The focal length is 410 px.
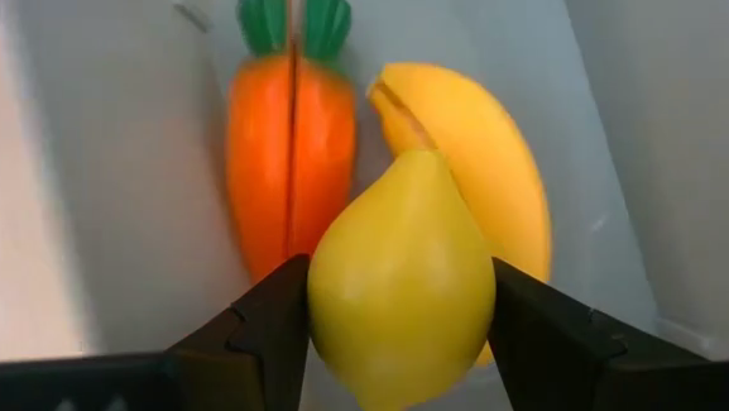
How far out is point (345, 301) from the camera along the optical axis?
3.16 inches

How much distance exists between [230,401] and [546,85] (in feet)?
0.423

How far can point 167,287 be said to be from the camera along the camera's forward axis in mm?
88

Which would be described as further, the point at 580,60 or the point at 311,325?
the point at 580,60

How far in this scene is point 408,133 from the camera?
110 mm

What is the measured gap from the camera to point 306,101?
0.342 ft

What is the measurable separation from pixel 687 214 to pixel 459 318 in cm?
7.9

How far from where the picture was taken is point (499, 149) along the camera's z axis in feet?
0.346

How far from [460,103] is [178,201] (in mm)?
76

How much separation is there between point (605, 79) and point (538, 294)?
8.2 cm

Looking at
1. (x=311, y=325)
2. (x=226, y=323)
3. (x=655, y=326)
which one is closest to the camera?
(x=226, y=323)

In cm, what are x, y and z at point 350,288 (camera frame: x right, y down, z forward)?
(-0.3, 1.6, 8.0)

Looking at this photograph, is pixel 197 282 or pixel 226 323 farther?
pixel 197 282

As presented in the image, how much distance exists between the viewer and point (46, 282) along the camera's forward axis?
0.491 ft

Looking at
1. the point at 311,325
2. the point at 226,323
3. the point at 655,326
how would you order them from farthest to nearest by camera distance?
the point at 655,326, the point at 311,325, the point at 226,323

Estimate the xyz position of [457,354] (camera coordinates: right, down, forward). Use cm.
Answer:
(1.9, 3.1, 8.4)

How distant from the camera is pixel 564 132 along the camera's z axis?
13.3cm

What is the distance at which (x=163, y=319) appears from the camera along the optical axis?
0.084 meters

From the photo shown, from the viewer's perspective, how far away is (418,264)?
7.8cm

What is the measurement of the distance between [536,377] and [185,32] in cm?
13.5

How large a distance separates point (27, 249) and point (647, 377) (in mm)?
189

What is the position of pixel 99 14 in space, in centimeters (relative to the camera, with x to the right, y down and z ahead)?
(-5.9, -4.3, 9.2)

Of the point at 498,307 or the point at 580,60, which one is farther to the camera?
the point at 580,60
